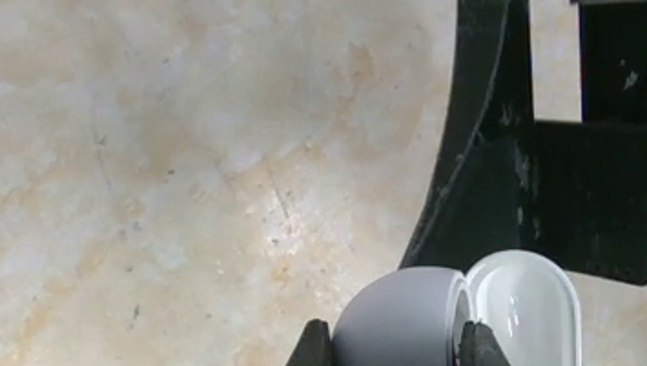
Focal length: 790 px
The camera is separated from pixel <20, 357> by 13 inches.
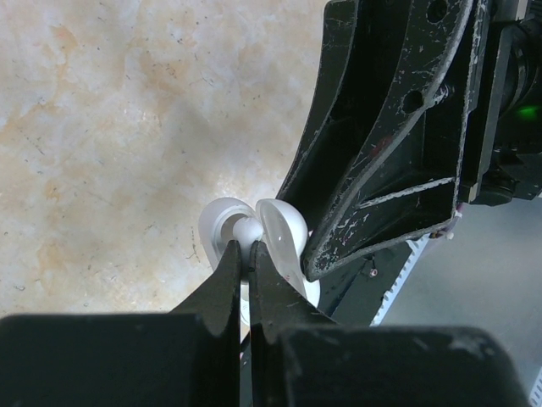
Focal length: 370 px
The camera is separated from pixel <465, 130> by 6 inches.
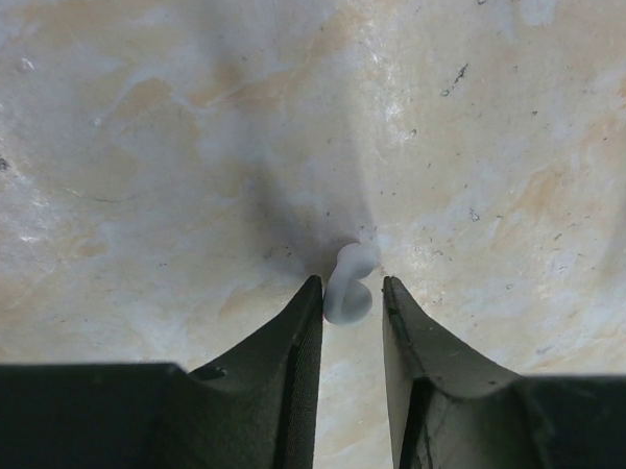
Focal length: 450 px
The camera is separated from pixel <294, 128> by 5 inches.
